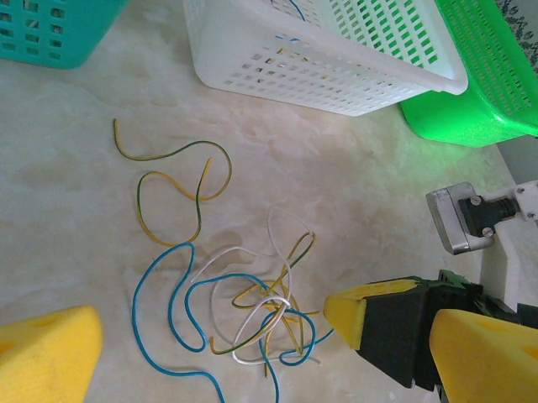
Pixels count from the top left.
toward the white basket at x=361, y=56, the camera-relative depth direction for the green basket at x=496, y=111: closer
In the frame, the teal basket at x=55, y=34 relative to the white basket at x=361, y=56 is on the left.
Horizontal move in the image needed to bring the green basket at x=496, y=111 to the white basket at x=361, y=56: left.
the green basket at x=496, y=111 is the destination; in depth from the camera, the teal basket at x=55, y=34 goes farther
